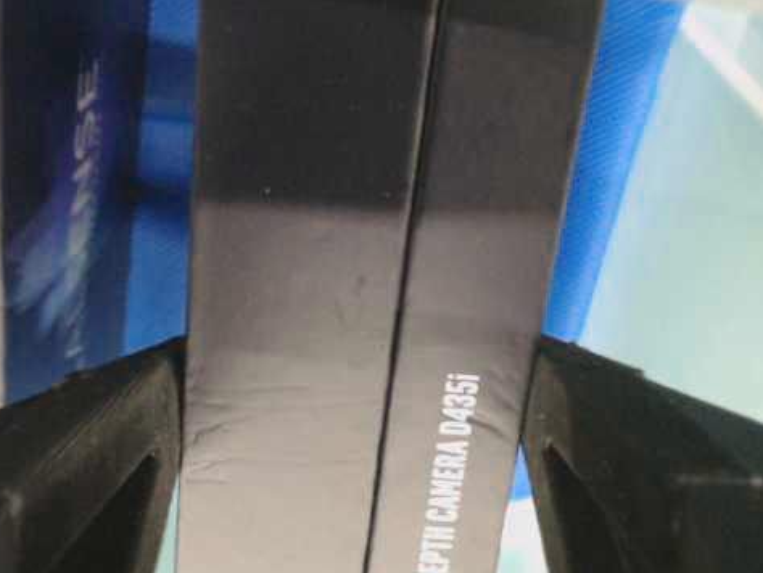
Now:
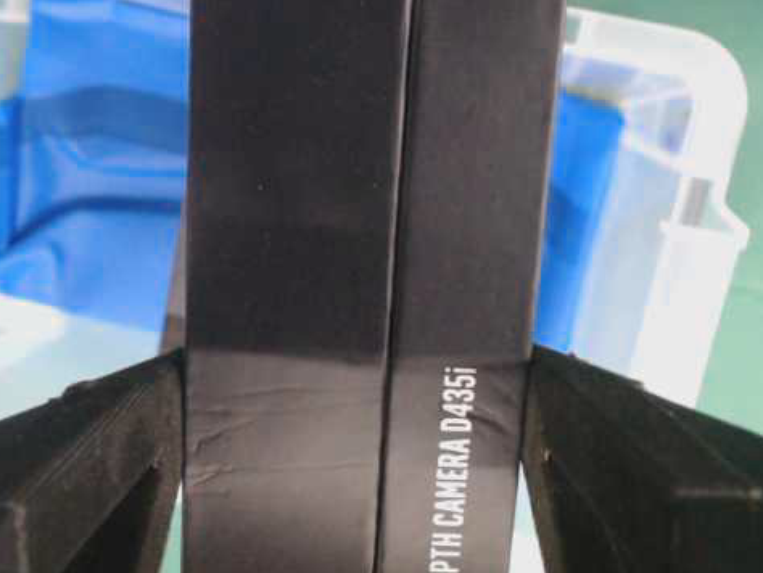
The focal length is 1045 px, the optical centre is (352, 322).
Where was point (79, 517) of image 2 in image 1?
on the gripper
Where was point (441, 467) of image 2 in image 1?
moved
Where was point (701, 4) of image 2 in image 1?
out of view
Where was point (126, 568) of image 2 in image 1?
on the gripper
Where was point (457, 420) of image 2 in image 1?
moved
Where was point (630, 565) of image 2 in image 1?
on the gripper
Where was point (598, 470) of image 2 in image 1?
on the gripper
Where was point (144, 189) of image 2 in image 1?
out of view
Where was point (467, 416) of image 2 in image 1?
moved
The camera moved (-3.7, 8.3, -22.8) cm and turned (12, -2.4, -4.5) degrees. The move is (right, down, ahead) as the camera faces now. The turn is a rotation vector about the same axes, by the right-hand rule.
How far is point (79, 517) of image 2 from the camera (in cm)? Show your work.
Match in image 1: it moves with the camera, so can't triangulate
Estimated depth ≈ 10.4 cm
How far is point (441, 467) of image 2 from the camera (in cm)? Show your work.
Match in image 1: it moved, so can't triangulate
Estimated depth ≈ 15.2 cm
